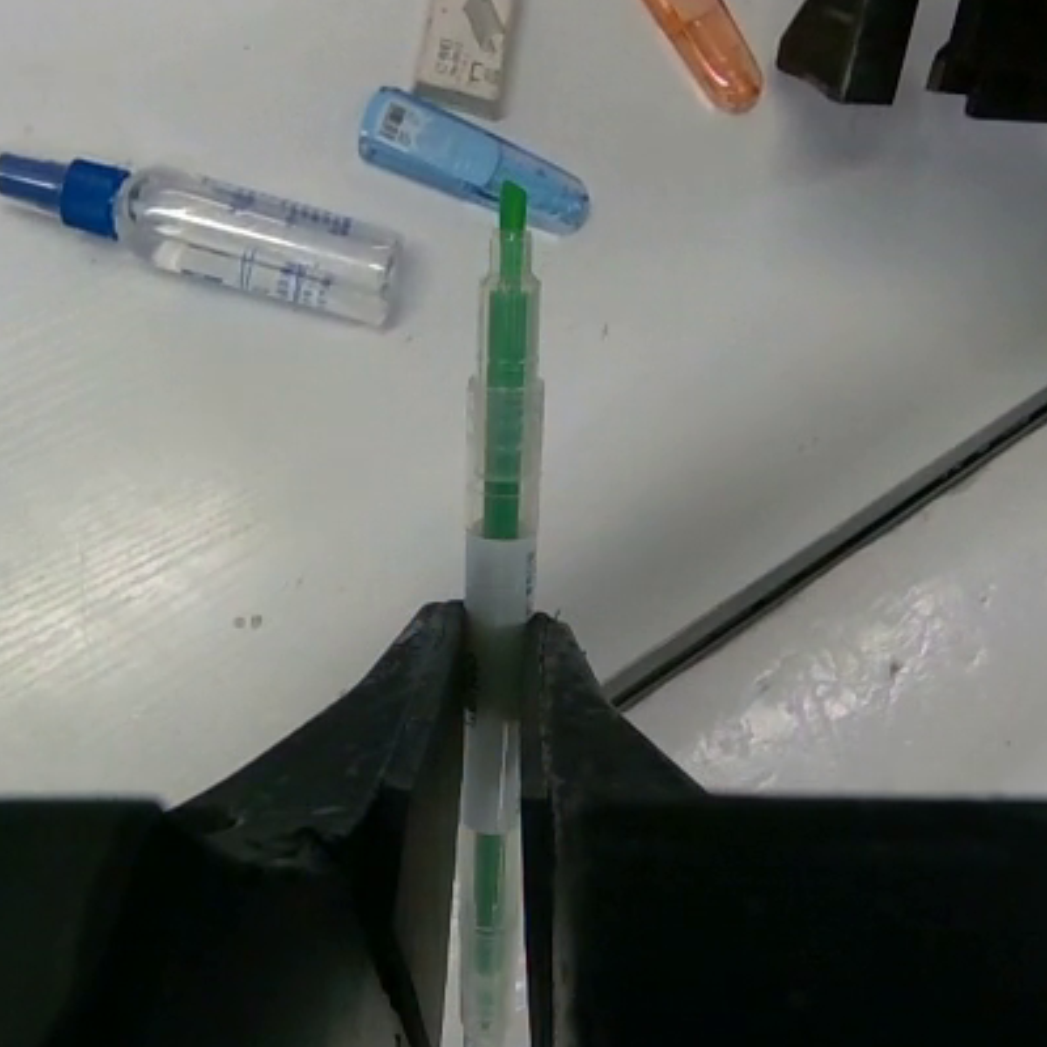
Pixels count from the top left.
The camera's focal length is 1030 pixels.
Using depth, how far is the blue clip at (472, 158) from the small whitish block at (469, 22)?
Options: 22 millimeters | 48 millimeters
48 millimeters
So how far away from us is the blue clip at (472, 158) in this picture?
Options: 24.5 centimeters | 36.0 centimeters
36.0 centimeters
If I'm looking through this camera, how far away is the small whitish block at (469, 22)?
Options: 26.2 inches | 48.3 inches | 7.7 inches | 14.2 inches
14.2 inches
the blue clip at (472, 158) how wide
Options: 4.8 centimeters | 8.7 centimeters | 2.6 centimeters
2.6 centimeters
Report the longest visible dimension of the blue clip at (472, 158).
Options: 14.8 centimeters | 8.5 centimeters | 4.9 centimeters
8.5 centimeters
